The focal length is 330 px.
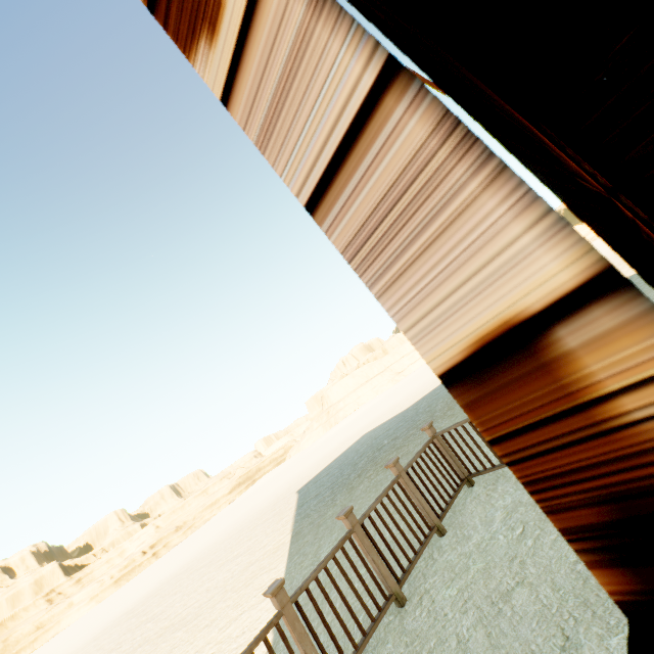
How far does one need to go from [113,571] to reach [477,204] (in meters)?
97.8

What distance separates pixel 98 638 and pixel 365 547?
22.4 meters

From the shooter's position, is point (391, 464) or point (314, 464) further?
point (314, 464)

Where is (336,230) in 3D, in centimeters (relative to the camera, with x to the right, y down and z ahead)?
(1, -13, 44)

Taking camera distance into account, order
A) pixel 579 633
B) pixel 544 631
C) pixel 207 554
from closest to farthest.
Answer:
pixel 579 633 → pixel 544 631 → pixel 207 554

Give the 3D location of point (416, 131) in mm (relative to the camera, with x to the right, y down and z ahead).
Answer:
(93, -203, 339)

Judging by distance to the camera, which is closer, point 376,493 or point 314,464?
point 376,493

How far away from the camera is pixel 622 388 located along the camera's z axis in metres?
0.28

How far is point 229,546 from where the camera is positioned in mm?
15852

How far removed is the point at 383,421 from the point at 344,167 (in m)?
22.8

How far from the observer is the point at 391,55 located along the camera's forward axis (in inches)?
13.2

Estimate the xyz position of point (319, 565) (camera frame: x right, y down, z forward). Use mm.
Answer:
(-73, 2286, 3133)

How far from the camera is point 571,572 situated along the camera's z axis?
2395 mm

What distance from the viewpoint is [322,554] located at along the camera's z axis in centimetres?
622

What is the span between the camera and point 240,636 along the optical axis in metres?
5.26

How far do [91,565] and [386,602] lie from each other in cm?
10785

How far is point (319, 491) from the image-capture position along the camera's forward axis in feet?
43.4

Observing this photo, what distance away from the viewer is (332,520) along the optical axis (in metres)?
7.91

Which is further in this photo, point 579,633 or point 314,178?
point 579,633

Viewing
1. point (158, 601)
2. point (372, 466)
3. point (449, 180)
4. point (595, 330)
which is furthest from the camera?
point (158, 601)

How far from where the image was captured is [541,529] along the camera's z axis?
3000 millimetres

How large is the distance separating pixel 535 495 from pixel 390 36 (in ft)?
1.82

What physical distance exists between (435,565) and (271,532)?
10029 mm
